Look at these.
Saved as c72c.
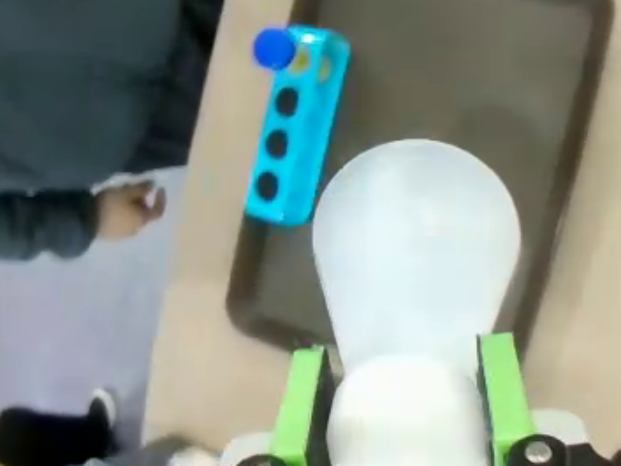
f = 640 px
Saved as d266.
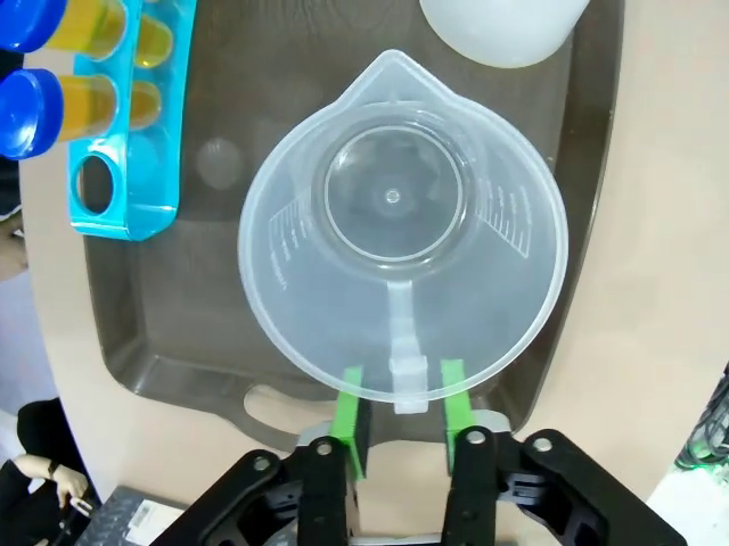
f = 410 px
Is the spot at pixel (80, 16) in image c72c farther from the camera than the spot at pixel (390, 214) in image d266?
Yes
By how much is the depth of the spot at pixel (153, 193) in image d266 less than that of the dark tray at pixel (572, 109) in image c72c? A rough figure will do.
307 mm
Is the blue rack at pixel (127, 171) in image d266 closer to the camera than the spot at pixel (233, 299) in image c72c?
Yes
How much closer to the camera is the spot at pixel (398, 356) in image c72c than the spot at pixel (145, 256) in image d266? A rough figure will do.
100 mm
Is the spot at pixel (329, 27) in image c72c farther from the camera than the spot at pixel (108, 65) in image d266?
Yes
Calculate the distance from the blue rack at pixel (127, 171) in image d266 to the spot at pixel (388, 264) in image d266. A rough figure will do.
140 mm
